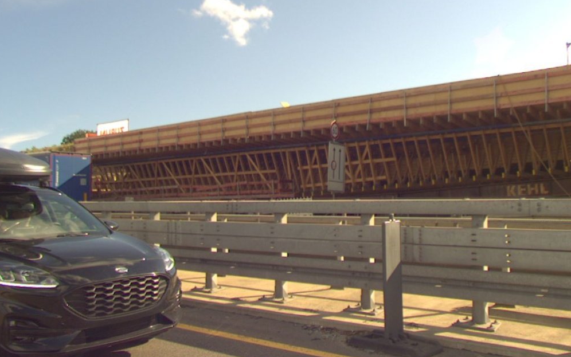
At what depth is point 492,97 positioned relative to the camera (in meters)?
21.8

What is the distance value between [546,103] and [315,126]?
9.91 metres

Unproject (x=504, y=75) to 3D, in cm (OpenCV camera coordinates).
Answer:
(815, -373, 2163)

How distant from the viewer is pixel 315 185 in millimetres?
29663

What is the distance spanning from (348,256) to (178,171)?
34.1 meters

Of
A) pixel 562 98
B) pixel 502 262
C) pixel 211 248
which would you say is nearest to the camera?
pixel 502 262

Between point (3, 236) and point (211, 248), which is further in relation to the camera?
point (211, 248)

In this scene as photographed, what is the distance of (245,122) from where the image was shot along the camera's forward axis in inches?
1165

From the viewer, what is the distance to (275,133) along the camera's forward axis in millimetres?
28195

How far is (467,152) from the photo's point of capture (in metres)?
27.3

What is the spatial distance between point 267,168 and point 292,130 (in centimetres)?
448

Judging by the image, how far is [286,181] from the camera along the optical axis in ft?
111

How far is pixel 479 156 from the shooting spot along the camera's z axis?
88.3 ft

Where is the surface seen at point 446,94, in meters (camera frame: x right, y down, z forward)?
(6.39, -3.23, 23.00)

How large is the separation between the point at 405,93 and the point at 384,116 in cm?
130

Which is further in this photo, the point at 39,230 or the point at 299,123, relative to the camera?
the point at 299,123

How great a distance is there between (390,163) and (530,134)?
289 inches

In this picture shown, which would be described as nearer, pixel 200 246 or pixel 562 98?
pixel 200 246

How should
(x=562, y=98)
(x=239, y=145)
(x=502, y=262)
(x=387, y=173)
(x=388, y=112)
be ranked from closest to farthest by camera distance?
(x=502, y=262), (x=562, y=98), (x=388, y=112), (x=387, y=173), (x=239, y=145)

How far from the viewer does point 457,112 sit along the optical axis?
74.0ft

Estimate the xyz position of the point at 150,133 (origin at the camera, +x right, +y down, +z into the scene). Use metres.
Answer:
(-8.15, -2.62, 34.30)

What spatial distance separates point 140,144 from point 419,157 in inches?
688

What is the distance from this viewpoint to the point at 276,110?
28336mm
